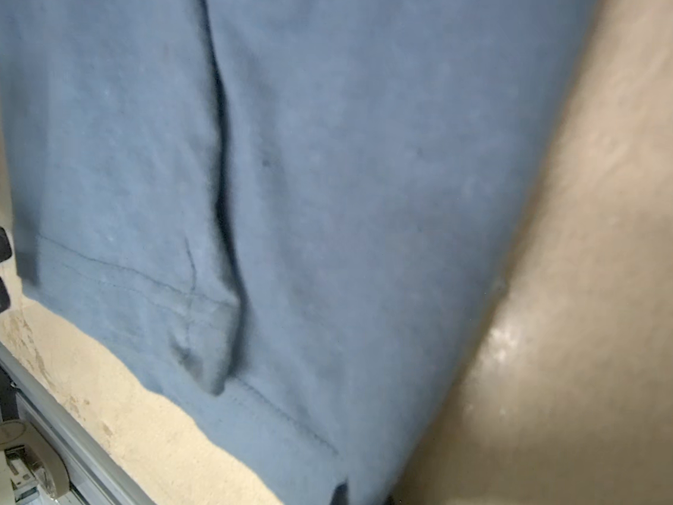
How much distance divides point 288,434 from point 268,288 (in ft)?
0.13

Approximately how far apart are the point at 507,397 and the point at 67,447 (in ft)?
0.89

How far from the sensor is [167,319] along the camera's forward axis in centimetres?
12.4

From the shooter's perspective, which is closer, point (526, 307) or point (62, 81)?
point (526, 307)

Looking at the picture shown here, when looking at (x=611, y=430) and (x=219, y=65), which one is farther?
(x=219, y=65)

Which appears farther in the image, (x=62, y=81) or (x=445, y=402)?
(x=62, y=81)

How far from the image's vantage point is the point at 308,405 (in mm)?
97

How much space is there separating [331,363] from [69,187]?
0.11 m

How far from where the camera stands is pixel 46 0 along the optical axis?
0.423 ft

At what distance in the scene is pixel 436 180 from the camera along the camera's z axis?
0.07 metres

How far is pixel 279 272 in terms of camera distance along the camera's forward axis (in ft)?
0.29

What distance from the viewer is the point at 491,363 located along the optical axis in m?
0.07

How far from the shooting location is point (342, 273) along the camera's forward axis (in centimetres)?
8.1

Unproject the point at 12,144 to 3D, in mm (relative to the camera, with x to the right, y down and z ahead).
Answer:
(-130, -40, 173)

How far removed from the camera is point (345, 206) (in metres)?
0.08

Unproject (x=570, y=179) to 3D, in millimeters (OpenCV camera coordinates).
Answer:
(36, -10, 60)

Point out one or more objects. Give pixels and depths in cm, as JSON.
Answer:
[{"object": "t-shirt", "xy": [289, 176], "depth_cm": 8.2}]

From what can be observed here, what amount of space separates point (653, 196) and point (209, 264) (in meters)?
0.09
